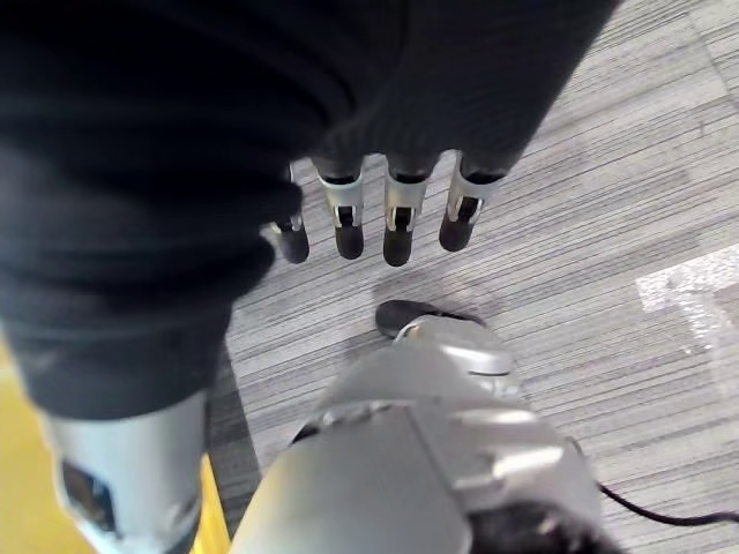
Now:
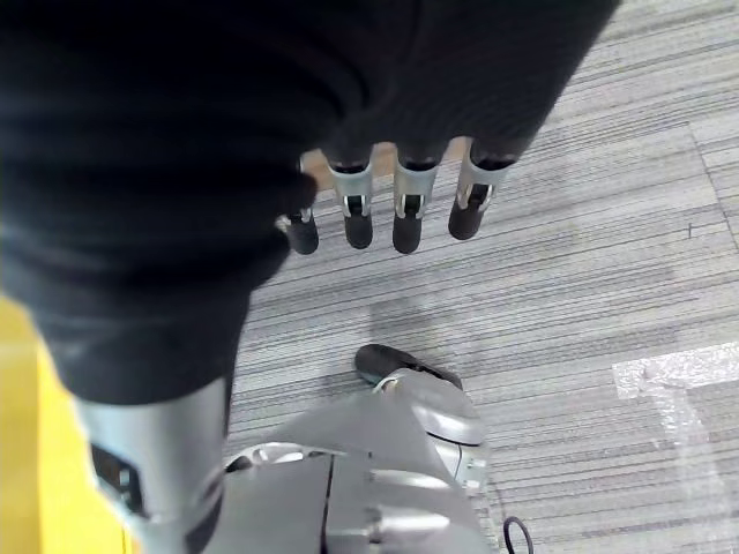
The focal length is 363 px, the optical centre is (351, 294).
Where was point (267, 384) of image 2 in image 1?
[293, 356]
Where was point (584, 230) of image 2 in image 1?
[592, 146]
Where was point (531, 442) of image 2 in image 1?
[562, 369]
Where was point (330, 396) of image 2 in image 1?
[357, 356]
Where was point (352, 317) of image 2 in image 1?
[366, 277]
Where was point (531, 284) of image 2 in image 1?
[544, 212]
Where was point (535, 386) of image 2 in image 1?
[559, 313]
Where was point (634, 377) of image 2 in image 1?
[659, 289]
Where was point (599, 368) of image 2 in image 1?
[623, 285]
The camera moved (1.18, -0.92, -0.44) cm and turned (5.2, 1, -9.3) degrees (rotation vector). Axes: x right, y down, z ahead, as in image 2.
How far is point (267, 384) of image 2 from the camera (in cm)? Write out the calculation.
In image 1: (293, 356)
Lens distortion: small
With the camera's turn undone = (293, 356) rotated by (-5.2, -1, 9.3) degrees = (273, 380)
Parallax in x = 273 - 267 = 6 px, too small to triangulate
Estimated depth: about 60.2 cm
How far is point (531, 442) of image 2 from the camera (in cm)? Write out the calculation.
In image 1: (562, 369)
Lens distortion: small
With the camera's turn undone = (562, 369) rotated by (-5.2, -1, 9.3) degrees = (541, 437)
Parallax in x = 541 - 531 = 10 px
Pixels from centre = 541 - 351 = 190 px
Depth = (focal length * move right - pixels from centre * move ahead) / parallax = (363 * 1.18 - 190 * (-0.44)) / 10 = (428.34 - (-83.6)) / 10 = 511.94 / 10 = 51.2 cm
